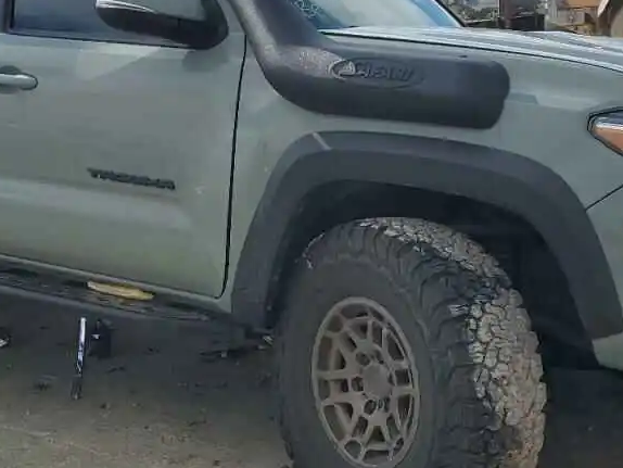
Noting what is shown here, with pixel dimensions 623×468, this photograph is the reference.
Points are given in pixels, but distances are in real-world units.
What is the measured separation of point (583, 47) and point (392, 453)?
1295 millimetres

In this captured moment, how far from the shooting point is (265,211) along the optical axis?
10.4ft

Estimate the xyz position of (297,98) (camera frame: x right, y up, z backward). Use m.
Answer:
(-0.04, 0.39, -3.11)

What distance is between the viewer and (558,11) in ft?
68.7

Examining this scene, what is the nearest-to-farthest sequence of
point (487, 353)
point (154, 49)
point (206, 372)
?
point (487, 353) → point (154, 49) → point (206, 372)

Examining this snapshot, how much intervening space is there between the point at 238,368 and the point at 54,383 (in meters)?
0.79

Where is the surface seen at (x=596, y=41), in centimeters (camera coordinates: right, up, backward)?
(89, 60, -347)

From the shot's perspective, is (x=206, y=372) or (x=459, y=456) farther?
(x=206, y=372)

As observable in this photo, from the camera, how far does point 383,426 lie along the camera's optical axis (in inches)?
119

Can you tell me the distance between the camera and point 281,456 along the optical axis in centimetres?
379

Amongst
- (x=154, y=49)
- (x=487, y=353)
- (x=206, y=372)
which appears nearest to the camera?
(x=487, y=353)

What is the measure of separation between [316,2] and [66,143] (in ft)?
3.11

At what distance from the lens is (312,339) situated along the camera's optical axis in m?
3.11

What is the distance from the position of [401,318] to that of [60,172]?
4.56 ft

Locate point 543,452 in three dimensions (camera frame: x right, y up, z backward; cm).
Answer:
(80, -75, -379)

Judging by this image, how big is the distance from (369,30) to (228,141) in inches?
22.7

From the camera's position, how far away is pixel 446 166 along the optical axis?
290 cm

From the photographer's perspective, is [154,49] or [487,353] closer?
[487,353]

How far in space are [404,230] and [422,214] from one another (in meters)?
0.25

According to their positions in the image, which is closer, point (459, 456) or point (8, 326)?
point (459, 456)

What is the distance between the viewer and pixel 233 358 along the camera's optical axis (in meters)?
4.85

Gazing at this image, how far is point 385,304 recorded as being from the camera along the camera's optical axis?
2930 mm

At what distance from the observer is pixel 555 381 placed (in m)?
4.23
